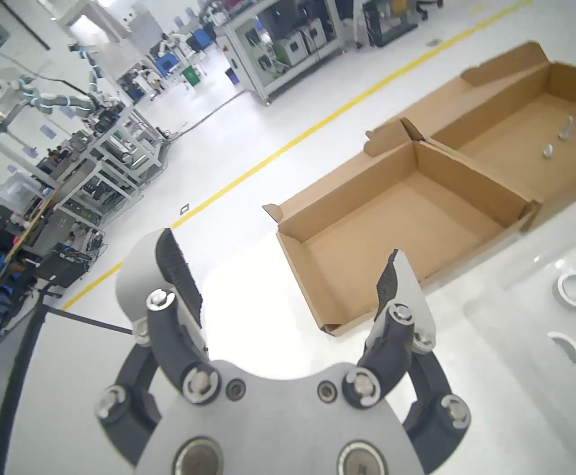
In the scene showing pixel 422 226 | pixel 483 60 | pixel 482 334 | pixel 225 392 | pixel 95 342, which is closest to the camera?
pixel 225 392

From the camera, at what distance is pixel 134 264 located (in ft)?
0.267

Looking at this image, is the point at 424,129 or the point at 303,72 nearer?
the point at 424,129

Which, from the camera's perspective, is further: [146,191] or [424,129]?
[146,191]

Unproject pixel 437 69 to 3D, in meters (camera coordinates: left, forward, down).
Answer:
(-1.296, 1.649, -1.412)

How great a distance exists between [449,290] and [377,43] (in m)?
3.120

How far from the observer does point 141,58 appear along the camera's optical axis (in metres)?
5.010

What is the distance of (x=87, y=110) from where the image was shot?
2654mm

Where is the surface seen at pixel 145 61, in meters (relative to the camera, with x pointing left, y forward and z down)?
(3.429, 5.099, -4.542)

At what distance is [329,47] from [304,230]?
320.5cm

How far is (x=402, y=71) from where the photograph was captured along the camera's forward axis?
72.04 inches

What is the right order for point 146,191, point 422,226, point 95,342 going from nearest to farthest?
point 422,226 → point 95,342 → point 146,191

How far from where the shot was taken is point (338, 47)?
2.737m

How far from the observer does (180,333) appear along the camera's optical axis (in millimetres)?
70

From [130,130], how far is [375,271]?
13.390ft

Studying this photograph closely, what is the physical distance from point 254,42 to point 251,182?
5.942ft

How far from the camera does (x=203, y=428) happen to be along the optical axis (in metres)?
0.049

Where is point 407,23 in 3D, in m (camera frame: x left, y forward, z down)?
(-1.429, 2.185, -2.441)

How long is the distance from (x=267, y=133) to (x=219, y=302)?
7.410 ft

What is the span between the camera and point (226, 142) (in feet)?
8.824

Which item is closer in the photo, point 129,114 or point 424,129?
point 424,129

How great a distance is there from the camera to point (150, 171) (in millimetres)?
3434

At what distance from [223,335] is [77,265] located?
10.915 ft
